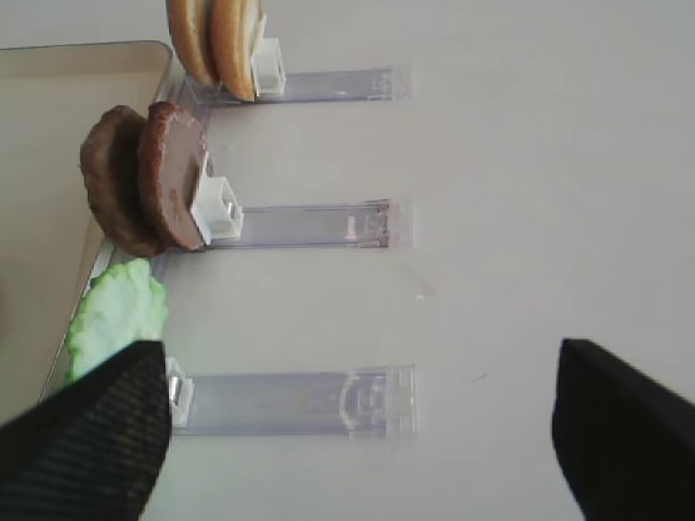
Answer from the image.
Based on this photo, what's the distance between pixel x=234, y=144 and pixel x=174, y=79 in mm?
roughly 72 millimeters

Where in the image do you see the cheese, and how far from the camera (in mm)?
I don't see any cheese in this image.

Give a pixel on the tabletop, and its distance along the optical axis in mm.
x=585, y=160, 405 millimeters

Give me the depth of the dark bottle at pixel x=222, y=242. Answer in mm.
I don't see the dark bottle anywhere in the frame.

